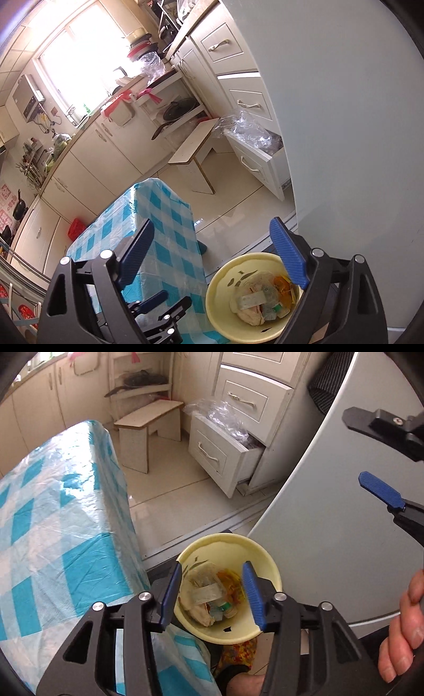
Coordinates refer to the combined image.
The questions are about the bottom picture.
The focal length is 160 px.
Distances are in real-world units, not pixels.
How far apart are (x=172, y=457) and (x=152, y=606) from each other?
86.0 cm

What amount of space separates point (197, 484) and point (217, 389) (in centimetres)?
44.7

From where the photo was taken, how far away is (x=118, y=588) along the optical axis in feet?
0.31

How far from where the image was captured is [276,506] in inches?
13.87

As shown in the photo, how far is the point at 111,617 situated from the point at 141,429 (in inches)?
26.14

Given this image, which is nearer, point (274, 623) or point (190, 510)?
point (274, 623)

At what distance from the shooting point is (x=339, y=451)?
17.9 cm

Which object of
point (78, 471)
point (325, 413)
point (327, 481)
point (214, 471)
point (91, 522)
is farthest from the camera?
point (214, 471)

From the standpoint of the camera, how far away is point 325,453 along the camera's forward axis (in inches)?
7.94

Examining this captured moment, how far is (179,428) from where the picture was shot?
2.686 feet

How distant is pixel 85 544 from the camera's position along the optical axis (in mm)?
105

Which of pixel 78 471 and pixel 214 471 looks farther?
pixel 214 471

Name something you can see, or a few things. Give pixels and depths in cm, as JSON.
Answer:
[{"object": "pale strip", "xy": [206, 594], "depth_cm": 39.4}, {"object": "white refrigerator", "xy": [331, 510], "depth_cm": 24.1}, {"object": "yellow bin", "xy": [267, 561], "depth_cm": 31.8}]

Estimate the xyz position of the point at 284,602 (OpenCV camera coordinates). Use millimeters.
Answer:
(37, 39, 70)

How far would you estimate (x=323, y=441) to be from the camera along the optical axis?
0.20m

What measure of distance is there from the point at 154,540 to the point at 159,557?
66 millimetres

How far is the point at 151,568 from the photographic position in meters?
0.52

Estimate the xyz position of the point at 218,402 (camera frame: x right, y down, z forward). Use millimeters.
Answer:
(27, -459, 493)
